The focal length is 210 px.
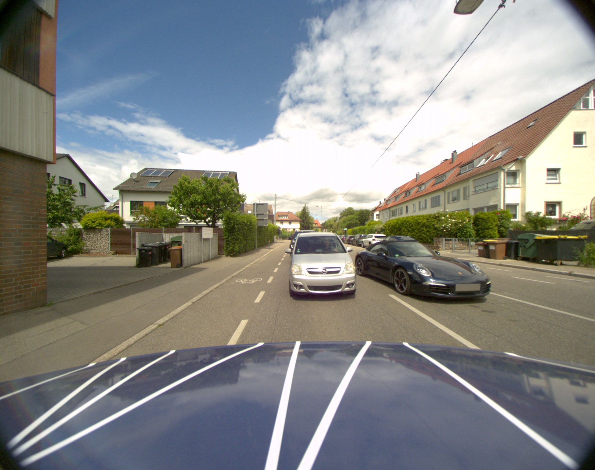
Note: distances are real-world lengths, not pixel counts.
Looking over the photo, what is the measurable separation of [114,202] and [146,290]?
5922 cm

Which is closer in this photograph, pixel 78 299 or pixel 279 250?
pixel 78 299

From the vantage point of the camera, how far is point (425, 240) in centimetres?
1904

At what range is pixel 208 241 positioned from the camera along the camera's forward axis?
39.5ft

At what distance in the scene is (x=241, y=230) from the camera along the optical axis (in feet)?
49.2

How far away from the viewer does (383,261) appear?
19.2 ft

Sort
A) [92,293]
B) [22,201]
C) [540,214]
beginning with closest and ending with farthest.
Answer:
1. [22,201]
2. [92,293]
3. [540,214]

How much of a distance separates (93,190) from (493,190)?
45782 mm

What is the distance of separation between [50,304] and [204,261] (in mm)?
6775

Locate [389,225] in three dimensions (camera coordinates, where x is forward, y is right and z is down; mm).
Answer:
(26068, 11381, -1511)

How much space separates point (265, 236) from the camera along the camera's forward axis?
83.0 ft

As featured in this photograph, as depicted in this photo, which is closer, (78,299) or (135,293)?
(78,299)

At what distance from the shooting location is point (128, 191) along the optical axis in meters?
24.1

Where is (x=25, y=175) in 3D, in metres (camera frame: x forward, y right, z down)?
(4.05, -5.29, -1.19)

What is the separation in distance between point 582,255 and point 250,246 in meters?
18.6

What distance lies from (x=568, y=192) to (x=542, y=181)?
222 centimetres

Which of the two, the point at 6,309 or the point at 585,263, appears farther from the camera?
the point at 585,263

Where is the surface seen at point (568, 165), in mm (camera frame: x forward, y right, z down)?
(17345, 22371, -5941)

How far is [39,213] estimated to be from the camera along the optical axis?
4.25m

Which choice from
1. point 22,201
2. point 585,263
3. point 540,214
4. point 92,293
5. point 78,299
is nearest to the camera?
point 22,201

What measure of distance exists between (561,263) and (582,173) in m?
15.8

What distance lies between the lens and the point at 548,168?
17379 millimetres

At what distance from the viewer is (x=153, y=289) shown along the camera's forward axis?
6.47 m
